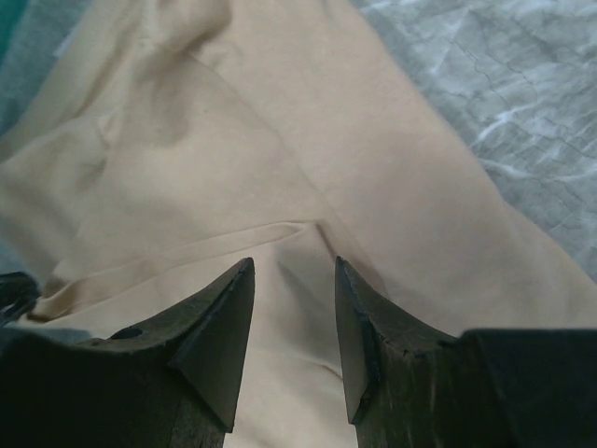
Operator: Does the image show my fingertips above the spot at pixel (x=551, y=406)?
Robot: Yes.
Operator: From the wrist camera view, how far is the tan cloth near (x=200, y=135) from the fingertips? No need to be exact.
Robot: Around 3 in to the tan cloth near (x=200, y=135).
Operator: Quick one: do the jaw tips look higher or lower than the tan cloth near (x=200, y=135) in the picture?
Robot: The jaw tips are lower in the picture.
